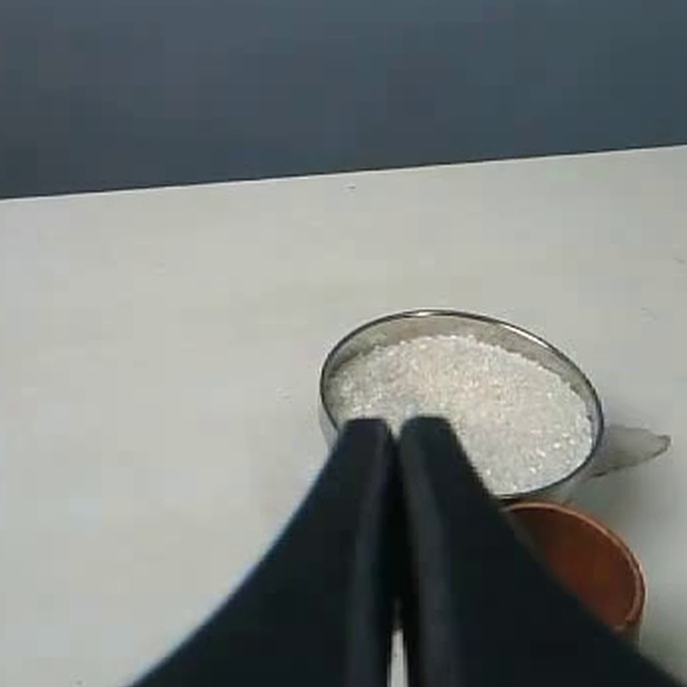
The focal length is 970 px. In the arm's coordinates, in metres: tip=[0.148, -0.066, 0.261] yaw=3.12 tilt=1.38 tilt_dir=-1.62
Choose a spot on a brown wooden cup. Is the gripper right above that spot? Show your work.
Brown wooden cup: at (582, 566)
Spot straight below the gripper: below the picture
Gap right in the picture ≈ 0.116 m
Gap up in the picture ≈ 0.187 m
Picture right, in the arm's axes = (cos(yaw), sin(yaw)) = (cos(3.12), sin(3.12)) = (-1.000, 0.022)
Picture up, in the arm's axes = (-sin(yaw), cos(yaw)) = (-0.022, -1.000)
Move = gap right · picture right + gap up · picture up = 0.116 · (-1.000, 0.022) + 0.187 · (-0.022, -1.000) = (-0.120, -0.184) m
Target = tip + move = (0.148, -0.066) + (-0.120, -0.184) = (0.028, -0.250) m
Distance to move = √((-0.120)² + (-0.184)²) = 0.220 m
Lined up (within 0.02 m)? 0.220 ≥ 0.02, so no
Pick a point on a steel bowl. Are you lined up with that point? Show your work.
Steel bowl: at (461, 402)
Spot straight below the gripper: below the picture
Gap right in the picture ≈ 0.076 m
Gap up in the picture ≈ 0.299 m
Picture right, in the arm's axes = (cos(yaw), sin(yaw)) = (cos(3.12), sin(3.12)) = (-1.000, 0.022)
Picture up, in the arm's axes = (-sin(yaw), cos(yaw)) = (-0.022, -1.000)
Move = gap right · picture right + gap up · picture up = 0.076 · (-1.000, 0.022) + 0.299 · (-0.022, -1.000) = (-0.083, -0.297) m
Target = tip + move = (0.148, -0.066) + (-0.083, -0.297) = (0.065, -0.363) m
Distance to move = √((-0.083)² + (-0.297)²) = 0.308 m
Lined up (within 0.02 m)? 0.308 ≥ 0.02, so no
